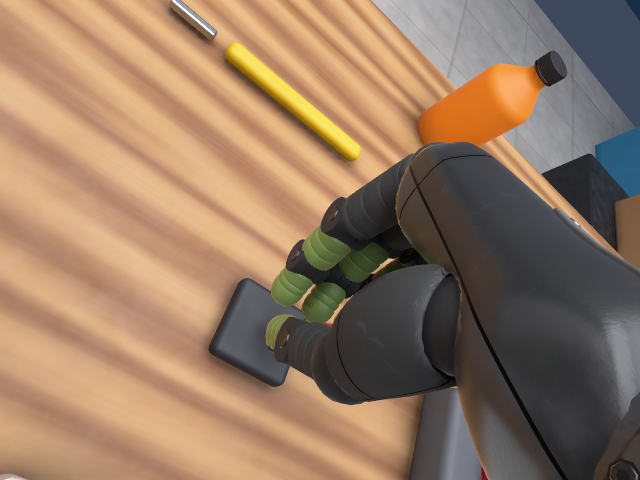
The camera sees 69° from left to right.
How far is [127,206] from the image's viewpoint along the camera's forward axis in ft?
1.200

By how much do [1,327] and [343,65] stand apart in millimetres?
459

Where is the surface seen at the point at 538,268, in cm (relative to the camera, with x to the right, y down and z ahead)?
(3.9, 0.5, 8.3)

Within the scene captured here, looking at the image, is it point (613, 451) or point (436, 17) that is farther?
point (436, 17)

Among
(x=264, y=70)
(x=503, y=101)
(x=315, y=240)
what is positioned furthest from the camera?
(x=503, y=101)

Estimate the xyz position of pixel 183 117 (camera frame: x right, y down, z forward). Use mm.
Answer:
(-124, -111, 421)

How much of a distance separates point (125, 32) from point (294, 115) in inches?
6.92

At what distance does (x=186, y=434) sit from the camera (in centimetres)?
34.1

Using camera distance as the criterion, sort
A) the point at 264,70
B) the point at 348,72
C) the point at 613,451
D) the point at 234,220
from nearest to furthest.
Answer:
the point at 613,451 → the point at 234,220 → the point at 264,70 → the point at 348,72

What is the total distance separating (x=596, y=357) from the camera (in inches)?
2.70

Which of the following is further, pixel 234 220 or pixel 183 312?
pixel 234 220

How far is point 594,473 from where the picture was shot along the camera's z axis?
6.3cm

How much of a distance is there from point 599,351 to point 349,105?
0.528 m

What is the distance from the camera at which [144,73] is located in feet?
1.346

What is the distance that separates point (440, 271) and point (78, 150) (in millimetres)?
339

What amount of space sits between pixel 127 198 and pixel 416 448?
352 millimetres

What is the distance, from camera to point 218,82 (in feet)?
1.497

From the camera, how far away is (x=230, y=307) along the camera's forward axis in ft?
1.238

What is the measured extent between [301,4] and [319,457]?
0.505m

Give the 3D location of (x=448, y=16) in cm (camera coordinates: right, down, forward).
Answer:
(74.2, -129.0, 268.1)

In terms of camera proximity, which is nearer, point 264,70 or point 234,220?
point 234,220

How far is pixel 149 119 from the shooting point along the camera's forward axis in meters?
0.400

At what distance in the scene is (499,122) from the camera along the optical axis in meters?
0.558
